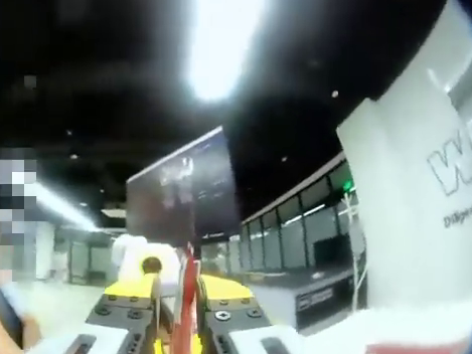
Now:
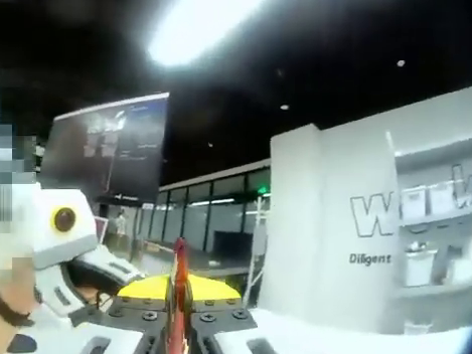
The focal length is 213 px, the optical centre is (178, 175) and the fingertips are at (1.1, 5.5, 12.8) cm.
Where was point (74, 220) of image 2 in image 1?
[161, 266]
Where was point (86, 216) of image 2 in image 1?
[171, 261]
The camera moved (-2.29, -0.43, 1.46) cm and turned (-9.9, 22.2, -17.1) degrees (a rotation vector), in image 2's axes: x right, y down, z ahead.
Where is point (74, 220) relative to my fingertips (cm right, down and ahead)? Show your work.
Same point in image 1: (161, 266)
Lens distortion: too large to triangulate
Estimated depth: about 17.1 cm
Right of the camera: about -9.2 cm
Down from the camera: about 4.0 cm
Offset = (right, down, depth) - fingertips = (-9.2, 4.0, 17.1) - (1.1, 5.5, 12.8) = (-10.3, -1.5, 4.3) cm
Would the fingertips close on that exact spot? no
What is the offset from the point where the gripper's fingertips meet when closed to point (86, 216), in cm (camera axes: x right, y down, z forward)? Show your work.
Same point in image 1: (171, 261)
Lens distortion: too large to triangulate
Estimated depth: about 18.1 cm
Right of the camera: about -8.5 cm
Down from the camera: about 3.8 cm
Offset = (right, down, depth) - fingertips = (-8.5, 3.8, 18.1) - (1.1, 5.5, 12.8) = (-9.6, -1.7, 5.3) cm
Would the fingertips close on that exact spot? no
